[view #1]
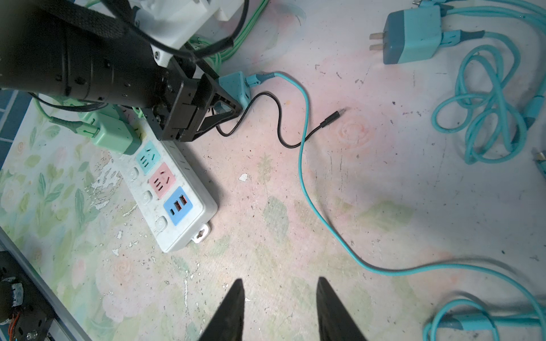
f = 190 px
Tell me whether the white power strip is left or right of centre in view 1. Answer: left
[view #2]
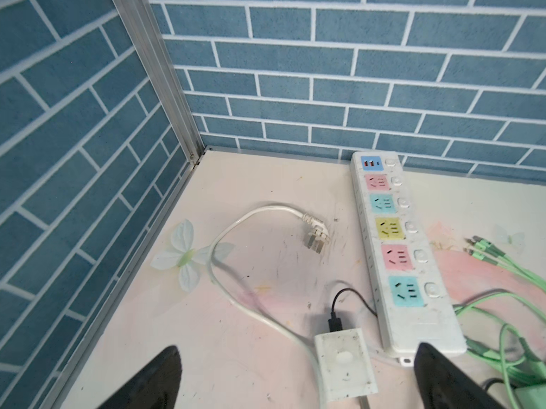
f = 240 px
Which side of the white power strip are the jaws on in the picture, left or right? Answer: left
